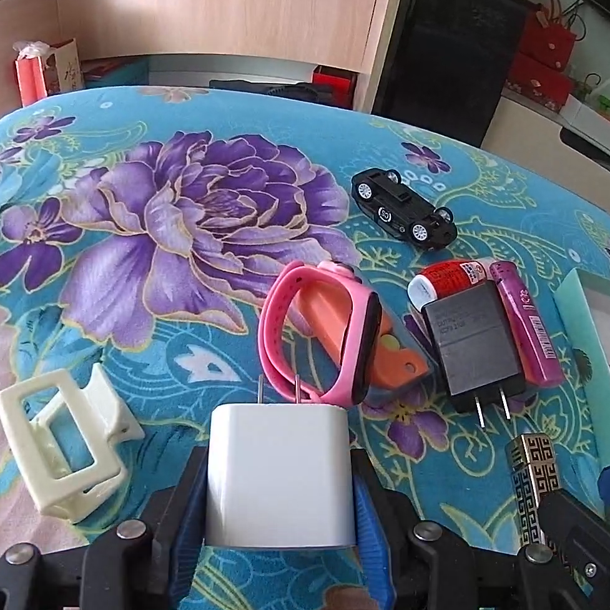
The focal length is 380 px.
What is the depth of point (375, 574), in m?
0.076
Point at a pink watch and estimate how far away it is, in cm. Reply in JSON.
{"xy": [349, 391], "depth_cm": 13.8}
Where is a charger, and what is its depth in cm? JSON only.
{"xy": [280, 461], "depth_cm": 10.2}
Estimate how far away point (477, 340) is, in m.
0.156
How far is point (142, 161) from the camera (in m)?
0.249
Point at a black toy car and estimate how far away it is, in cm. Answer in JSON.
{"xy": [380, 193], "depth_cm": 21.9}
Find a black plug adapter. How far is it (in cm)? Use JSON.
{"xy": [467, 323], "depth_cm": 16.2}
